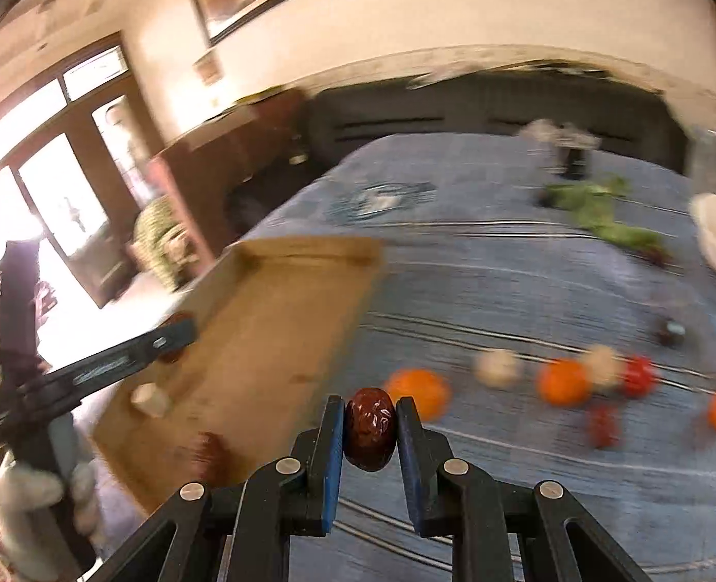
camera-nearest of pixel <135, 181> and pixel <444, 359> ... pixel <444, 359>
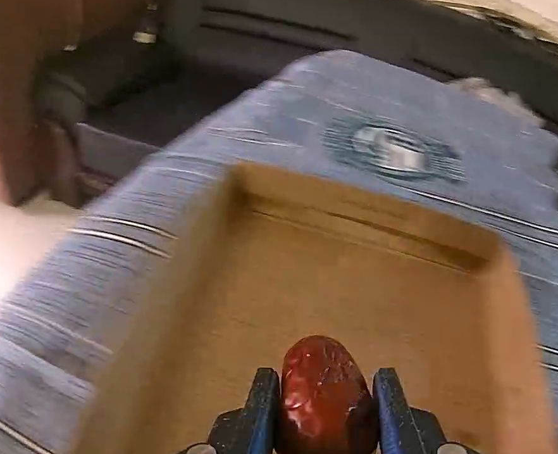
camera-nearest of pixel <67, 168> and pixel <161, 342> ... pixel <161, 342>
